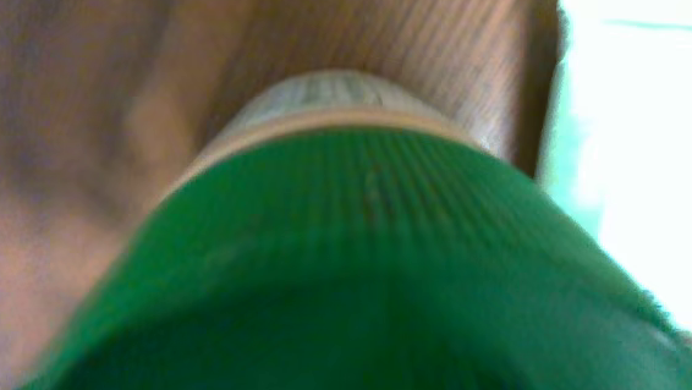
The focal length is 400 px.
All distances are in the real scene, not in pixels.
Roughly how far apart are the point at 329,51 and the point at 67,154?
0.07 metres

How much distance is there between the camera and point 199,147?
4.26 inches

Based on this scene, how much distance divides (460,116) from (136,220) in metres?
0.10

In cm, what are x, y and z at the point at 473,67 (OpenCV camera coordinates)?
(3.4, -3.3, 10.3)

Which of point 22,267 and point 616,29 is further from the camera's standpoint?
point 22,267

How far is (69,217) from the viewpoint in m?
0.11

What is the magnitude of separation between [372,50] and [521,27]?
0.126 ft

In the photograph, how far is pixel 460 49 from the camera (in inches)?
3.98

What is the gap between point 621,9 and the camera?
0.10 metres

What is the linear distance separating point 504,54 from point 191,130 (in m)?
0.09

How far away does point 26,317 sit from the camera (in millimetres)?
126

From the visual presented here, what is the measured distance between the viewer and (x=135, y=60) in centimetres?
9.9

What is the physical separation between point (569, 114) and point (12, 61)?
0.467 ft

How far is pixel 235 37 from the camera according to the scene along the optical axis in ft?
0.32

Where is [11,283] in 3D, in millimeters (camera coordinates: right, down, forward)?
(-100, 26, 121)

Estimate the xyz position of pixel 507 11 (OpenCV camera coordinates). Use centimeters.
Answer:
(4.1, -4.6, 9.8)

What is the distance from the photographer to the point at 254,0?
0.10 m

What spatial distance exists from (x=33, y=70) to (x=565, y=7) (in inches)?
5.20

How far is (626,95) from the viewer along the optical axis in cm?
10.5
